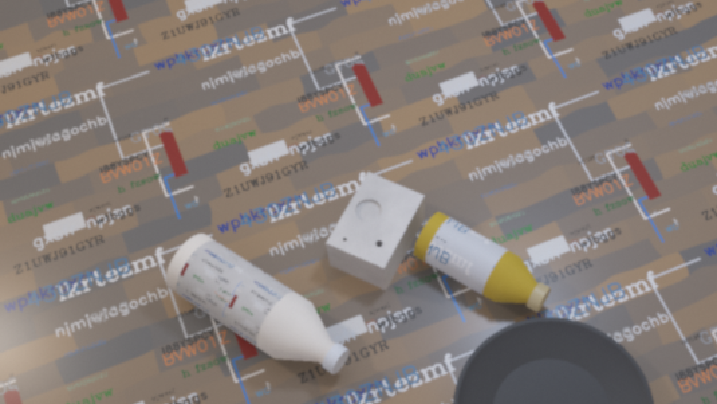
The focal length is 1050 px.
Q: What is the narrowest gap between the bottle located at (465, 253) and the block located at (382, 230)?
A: 0.014 m
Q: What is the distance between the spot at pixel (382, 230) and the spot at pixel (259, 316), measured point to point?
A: 0.162 m
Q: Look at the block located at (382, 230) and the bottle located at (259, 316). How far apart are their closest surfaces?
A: 0.060 m
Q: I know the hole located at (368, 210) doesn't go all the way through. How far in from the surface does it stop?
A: 0.005 m
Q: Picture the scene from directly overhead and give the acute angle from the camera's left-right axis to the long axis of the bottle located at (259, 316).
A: 36 degrees
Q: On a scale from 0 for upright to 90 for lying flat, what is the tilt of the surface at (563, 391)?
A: 90 degrees
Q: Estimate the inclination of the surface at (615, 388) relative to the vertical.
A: 69 degrees
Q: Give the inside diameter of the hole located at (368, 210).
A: 0.029 m
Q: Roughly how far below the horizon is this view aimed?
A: 60 degrees
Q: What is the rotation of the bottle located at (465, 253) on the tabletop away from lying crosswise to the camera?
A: 34 degrees
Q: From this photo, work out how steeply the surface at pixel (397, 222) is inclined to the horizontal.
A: 0 degrees
